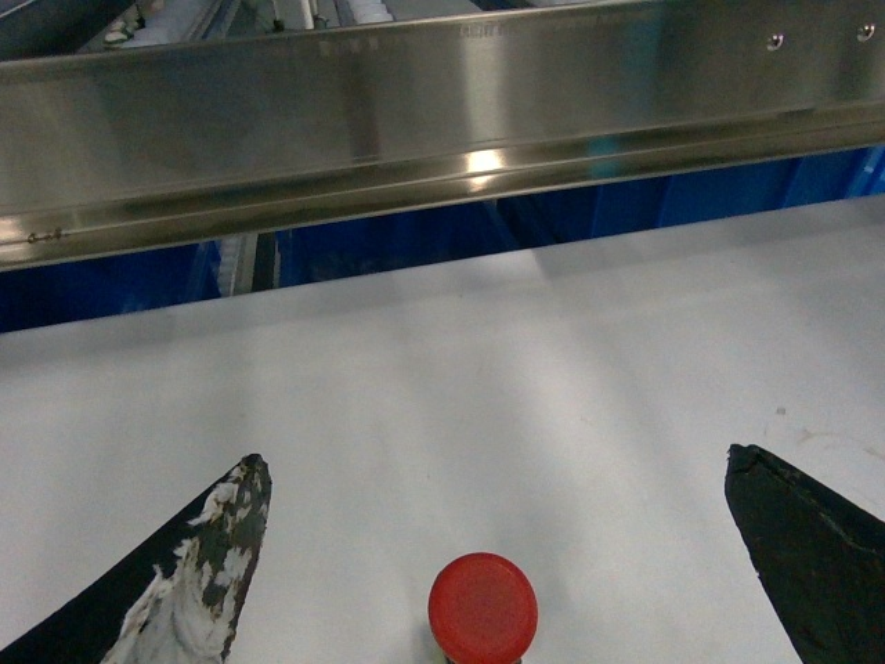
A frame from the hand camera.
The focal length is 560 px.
* **the red button approach depth from fingertips:** 4.3 cm.
